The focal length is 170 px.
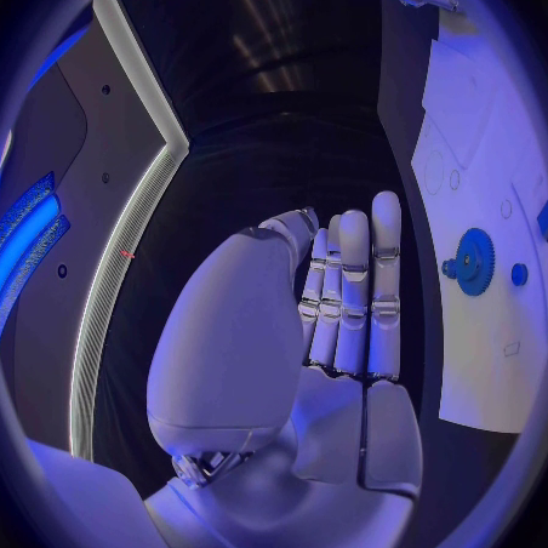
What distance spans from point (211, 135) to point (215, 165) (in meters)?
0.473

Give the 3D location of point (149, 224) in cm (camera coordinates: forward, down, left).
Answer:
(113.0, -32.4, 104.5)

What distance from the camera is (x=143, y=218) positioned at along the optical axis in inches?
43.02

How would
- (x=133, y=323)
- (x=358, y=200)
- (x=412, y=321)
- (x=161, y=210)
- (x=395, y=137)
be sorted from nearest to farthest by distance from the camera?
(x=395, y=137) → (x=412, y=321) → (x=358, y=200) → (x=133, y=323) → (x=161, y=210)

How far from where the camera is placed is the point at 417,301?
1.538ft

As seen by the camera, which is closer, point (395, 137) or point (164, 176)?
point (395, 137)

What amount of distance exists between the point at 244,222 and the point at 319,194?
0.392 meters

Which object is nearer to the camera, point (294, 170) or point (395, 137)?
point (395, 137)

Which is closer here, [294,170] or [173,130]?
[294,170]

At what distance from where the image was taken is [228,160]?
1.045 meters

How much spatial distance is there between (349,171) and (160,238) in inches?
49.64

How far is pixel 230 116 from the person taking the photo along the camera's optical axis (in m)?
1.137

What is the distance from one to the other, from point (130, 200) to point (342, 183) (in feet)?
5.055

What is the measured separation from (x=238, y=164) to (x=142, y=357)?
45.81 inches

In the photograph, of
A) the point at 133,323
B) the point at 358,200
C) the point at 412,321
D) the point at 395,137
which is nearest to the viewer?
the point at 395,137

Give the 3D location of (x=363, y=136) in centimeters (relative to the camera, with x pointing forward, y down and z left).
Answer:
(76.7, -65.8, -53.5)

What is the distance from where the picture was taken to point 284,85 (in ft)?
2.840

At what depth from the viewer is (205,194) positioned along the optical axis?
1.000 m

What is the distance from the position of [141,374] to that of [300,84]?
1818 mm

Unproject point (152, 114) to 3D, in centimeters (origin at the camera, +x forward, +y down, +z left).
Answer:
(100.0, -118.2, 114.3)

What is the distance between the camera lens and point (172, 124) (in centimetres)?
115.5

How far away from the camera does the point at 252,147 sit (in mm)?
1011

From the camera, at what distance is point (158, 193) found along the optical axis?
1.164 metres
